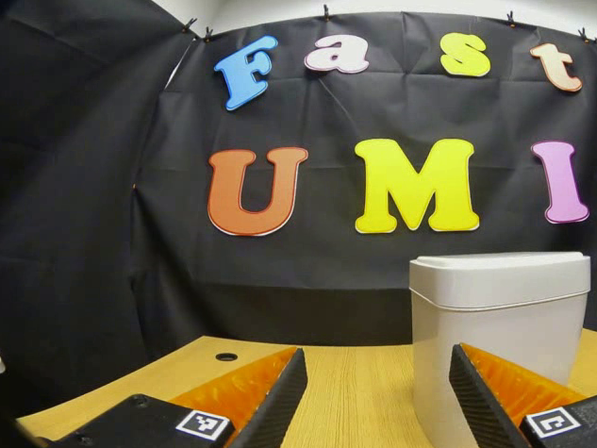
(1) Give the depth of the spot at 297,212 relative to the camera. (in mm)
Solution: Maybe 792 mm.
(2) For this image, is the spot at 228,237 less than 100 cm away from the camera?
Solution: Yes
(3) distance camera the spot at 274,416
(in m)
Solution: Its depth is about 0.096 m.
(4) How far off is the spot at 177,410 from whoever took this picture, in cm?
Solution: 7.8 cm.
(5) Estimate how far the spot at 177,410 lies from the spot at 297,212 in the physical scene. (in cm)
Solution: About 72.3 cm, straight-line.
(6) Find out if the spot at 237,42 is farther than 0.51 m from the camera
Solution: Yes
